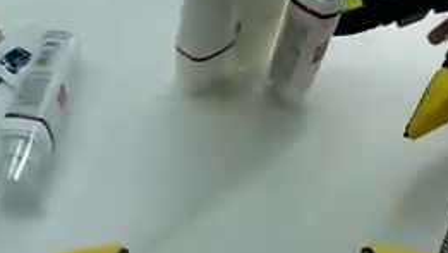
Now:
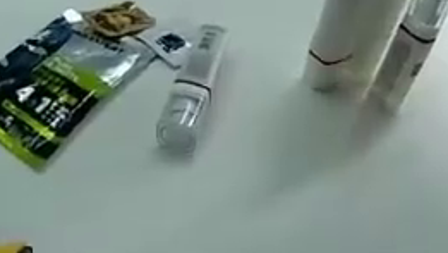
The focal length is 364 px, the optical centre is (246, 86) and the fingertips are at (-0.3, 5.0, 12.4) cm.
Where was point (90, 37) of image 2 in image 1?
out of view
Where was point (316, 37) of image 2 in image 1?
[182, 27]
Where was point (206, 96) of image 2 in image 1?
[41, 130]
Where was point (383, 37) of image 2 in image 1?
[271, 16]
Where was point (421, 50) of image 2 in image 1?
[322, 28]
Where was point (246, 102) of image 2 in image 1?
[108, 124]
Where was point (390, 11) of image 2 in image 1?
out of view
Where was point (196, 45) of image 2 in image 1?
[35, 62]
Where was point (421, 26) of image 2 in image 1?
out of view
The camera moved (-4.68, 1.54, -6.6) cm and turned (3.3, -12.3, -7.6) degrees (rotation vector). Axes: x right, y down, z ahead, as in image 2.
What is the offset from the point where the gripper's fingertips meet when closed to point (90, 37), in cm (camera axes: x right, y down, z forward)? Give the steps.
In image 1: out of view, so can't triangulate
Depth: about 32.3 cm
Right of the camera: about -14.9 cm
Down from the camera: about -4.7 cm
From the fingertips = (right, down, depth) - fingertips = (-14.9, -4.7, 32.3) - (-0.3, 5.0, 12.4) = (-14.6, -9.7, 19.9) cm
If I closed now, would that point be between the fingertips? no
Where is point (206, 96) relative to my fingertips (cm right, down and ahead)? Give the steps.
In image 1: (41, 130)
Lens distortion: too large to triangulate
Depth: about 26.2 cm
Right of the camera = (x - centre x) * depth / focal length = (206 - 246) * 26.2 / 364 = -2.9 cm
Down from the camera = (y - centre y) * depth / focal length = (96 - 86) * 26.2 / 364 = 0.7 cm
From the fingertips = (right, down, depth) - fingertips = (-2.9, 0.7, 26.2) - (-0.3, 5.0, 12.4) = (-2.6, -4.3, 13.8) cm
If I closed now, would that point be between the fingertips? no
